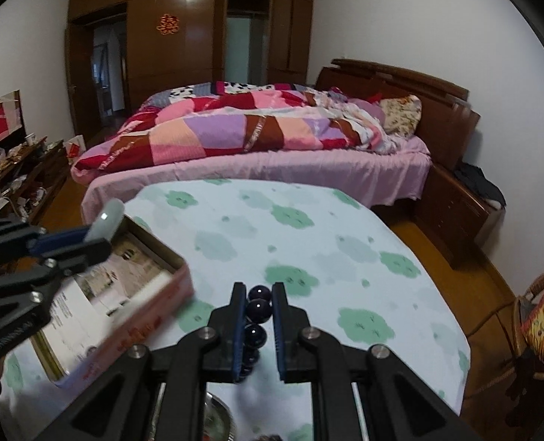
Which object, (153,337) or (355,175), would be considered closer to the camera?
(153,337)

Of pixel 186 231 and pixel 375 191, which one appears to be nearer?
pixel 186 231

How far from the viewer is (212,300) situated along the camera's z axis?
0.777 ft

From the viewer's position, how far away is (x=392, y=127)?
1.302m

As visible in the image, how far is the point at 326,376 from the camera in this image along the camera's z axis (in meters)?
0.056

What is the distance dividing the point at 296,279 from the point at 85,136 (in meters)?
3.746

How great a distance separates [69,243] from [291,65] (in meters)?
3.597

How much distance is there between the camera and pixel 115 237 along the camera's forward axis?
269mm

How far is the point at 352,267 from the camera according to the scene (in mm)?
285

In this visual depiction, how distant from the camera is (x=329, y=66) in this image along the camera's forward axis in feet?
8.115

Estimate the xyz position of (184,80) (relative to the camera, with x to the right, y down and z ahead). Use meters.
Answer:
(-1.147, -1.929, 2.506)

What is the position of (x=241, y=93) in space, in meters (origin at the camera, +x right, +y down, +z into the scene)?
(-0.155, -0.705, 1.121)

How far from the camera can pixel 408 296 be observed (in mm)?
246

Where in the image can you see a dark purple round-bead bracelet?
(258,309)

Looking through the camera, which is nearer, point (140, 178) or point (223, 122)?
point (140, 178)

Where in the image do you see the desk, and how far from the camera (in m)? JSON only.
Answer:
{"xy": [301, 216], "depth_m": 0.358}

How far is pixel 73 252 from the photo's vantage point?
0.098 meters

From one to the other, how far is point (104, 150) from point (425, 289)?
1.088 meters

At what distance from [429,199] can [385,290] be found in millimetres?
1350

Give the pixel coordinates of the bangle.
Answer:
(108, 220)
